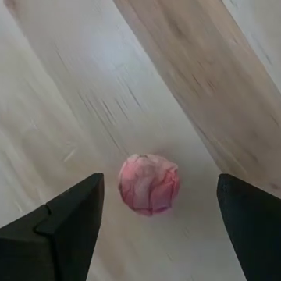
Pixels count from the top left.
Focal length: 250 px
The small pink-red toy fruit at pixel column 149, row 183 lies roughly 1.3 centimeters from the fingertips.
